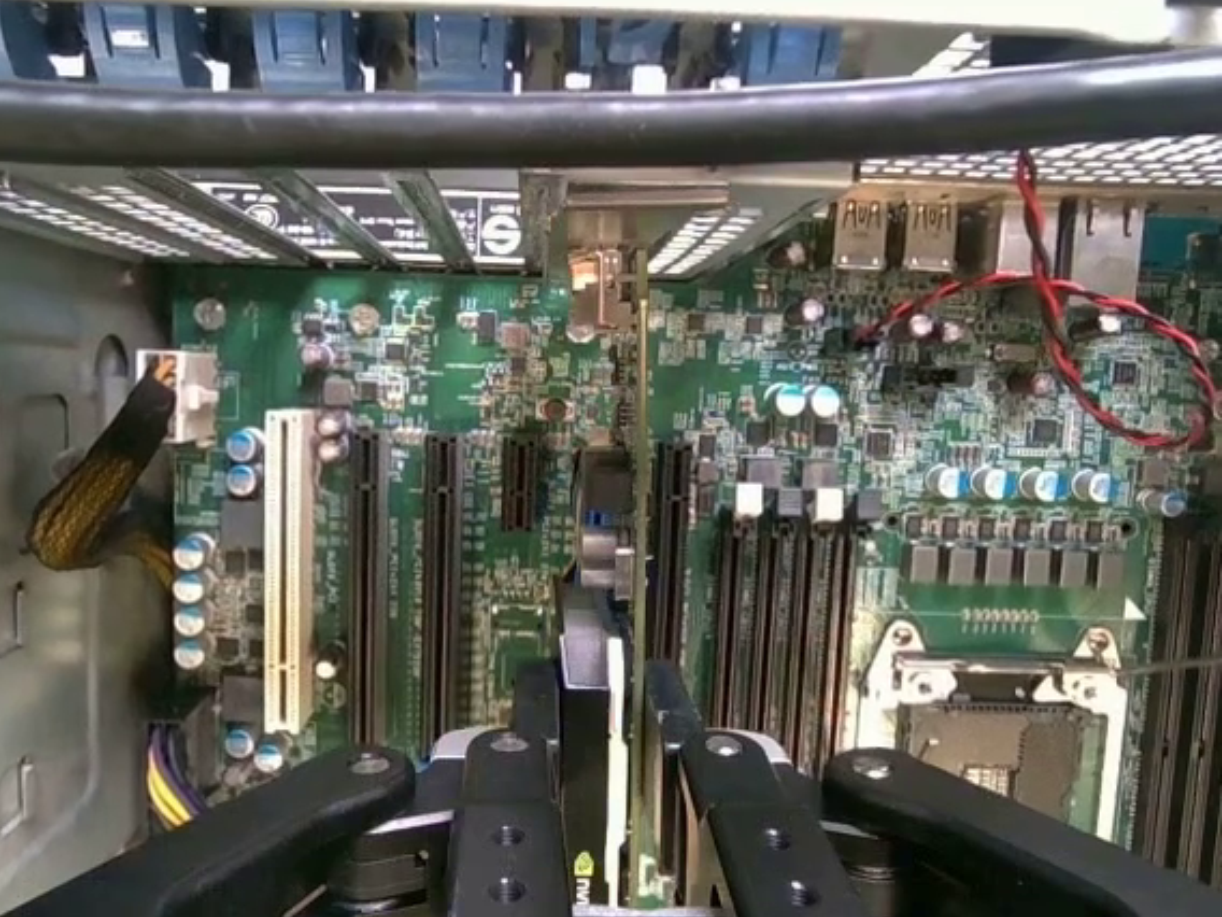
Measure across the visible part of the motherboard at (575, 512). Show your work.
True size: about 27.5 cm
Endpoints: (175, 494), (1164, 540)
Apparent size = sqrt((1164 - 175)^2 + (540 - 494)^2) = 990 px
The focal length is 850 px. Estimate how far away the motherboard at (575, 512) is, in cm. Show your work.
Depth = focal length * true size / apparent size = 850 * 27.5 / 990 = 23.6 cm
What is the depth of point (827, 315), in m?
0.228
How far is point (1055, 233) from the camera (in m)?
0.198
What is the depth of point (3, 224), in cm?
16.1
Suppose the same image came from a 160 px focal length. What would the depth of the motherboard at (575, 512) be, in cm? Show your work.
Depth = focal length * true size / apparent size = 160 * 27.5 / 990 = 4.4 cm
